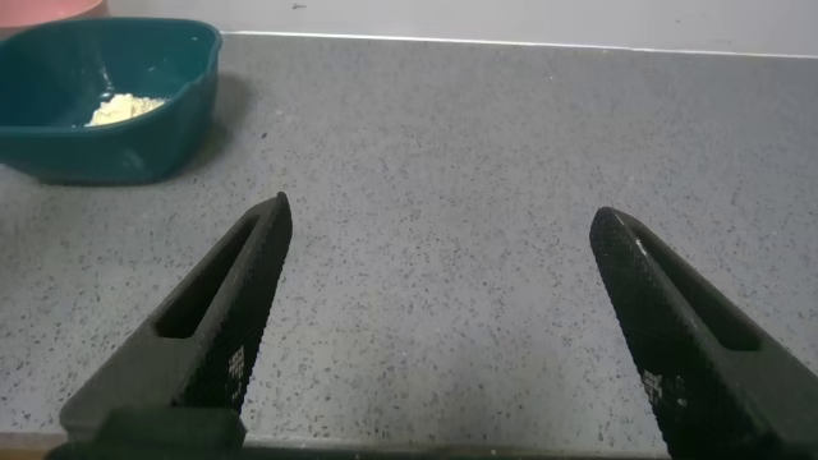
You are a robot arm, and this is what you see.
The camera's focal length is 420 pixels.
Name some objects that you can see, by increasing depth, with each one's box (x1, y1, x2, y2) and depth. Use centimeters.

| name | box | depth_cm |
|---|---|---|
| teal plastic bowl | [0, 18, 221, 185] | 41.8 |
| pale yellow food | [87, 93, 165, 126] | 42.3 |

